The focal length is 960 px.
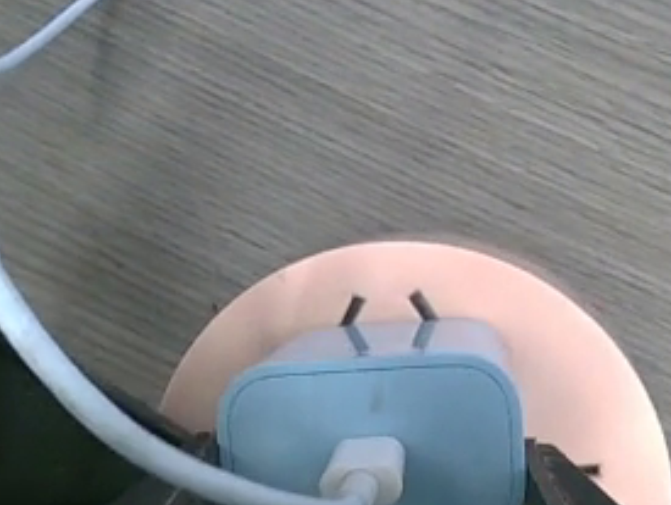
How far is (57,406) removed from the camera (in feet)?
0.437

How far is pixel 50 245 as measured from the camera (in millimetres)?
232

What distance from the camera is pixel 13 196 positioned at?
235 mm

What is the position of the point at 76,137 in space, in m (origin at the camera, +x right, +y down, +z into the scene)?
(-0.062, -0.027, 0.238)

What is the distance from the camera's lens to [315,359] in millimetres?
132

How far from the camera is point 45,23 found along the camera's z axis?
0.245m

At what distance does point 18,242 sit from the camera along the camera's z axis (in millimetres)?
232

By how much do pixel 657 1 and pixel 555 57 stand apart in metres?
0.029

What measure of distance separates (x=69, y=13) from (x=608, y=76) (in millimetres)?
132

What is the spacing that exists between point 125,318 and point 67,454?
9.2cm

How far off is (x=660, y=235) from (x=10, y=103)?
159 mm

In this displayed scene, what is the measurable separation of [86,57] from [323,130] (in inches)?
2.40

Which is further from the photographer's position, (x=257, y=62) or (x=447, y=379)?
(x=257, y=62)

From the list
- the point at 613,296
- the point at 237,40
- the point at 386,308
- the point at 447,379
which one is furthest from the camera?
the point at 237,40

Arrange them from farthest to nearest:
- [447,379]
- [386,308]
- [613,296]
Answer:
[613,296], [386,308], [447,379]

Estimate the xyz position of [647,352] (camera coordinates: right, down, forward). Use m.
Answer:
(0.072, 0.023, 0.216)

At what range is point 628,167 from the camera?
0.227 metres

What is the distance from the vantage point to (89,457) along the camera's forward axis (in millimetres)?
139

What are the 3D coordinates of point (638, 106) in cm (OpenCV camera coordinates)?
(7.3, -3.5, 23.1)

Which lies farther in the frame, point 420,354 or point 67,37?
point 67,37

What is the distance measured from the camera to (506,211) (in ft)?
0.744

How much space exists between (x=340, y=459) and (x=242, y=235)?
11.3cm
